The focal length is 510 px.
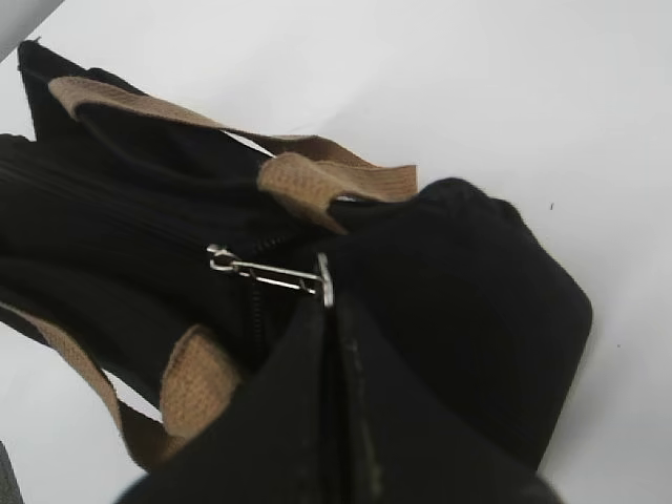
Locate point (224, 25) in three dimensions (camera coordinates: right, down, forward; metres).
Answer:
(-0.100, -0.182, 0.456)

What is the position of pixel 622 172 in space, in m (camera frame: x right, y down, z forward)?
(0.153, -0.033, 0.279)

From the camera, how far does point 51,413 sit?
1.257ft

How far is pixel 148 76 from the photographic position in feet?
1.562

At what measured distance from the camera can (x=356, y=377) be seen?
85 millimetres

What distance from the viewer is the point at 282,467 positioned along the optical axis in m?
0.060

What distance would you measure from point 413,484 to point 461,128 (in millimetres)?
295

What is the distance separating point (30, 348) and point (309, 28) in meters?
0.338

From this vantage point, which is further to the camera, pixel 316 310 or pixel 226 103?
pixel 226 103

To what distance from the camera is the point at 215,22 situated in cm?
46.2

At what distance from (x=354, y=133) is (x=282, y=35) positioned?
12.4cm

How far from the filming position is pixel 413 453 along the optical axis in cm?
6.4

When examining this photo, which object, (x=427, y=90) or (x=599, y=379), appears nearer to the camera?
(x=599, y=379)

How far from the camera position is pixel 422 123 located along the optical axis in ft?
1.116

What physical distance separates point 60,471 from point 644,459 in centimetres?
36.0

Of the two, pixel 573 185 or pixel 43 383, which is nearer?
pixel 573 185

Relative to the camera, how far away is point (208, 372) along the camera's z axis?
14.6cm
